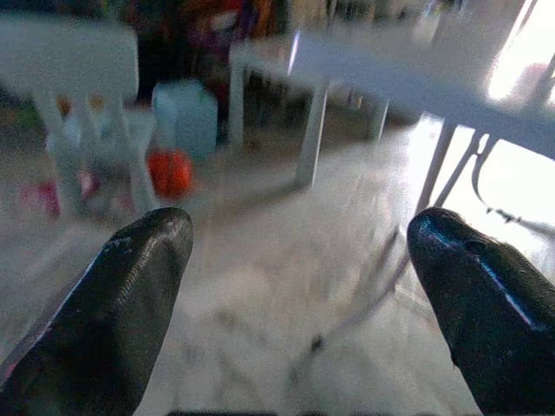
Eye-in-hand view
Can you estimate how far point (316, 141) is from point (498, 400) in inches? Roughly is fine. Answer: 53
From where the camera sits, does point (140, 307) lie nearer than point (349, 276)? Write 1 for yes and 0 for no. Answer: 1
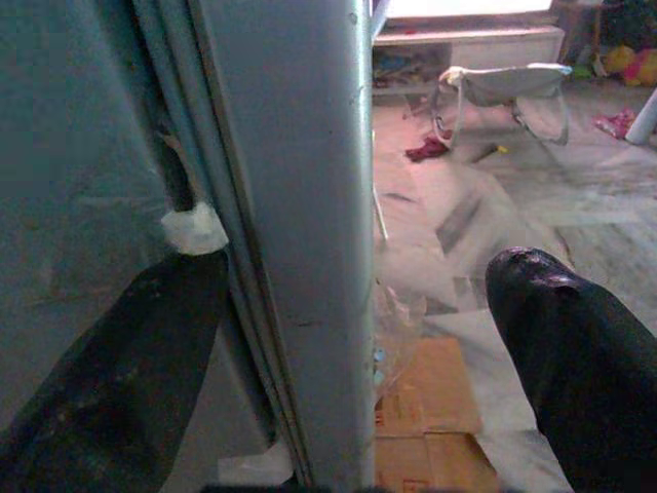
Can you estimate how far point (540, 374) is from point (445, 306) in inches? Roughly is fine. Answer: 40
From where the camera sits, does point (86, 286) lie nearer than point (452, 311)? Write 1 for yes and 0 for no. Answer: 1
